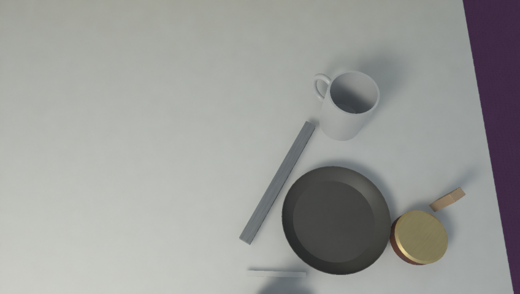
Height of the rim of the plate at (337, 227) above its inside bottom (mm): 21
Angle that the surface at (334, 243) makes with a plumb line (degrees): 90
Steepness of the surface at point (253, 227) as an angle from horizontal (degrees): 1
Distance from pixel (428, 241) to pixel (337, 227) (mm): 142
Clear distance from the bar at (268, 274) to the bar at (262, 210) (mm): 41
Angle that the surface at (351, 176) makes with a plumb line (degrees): 44
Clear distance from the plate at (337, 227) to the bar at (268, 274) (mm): 17
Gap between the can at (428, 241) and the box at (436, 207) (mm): 20
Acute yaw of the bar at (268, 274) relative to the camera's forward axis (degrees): 89
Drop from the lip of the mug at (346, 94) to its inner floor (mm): 105
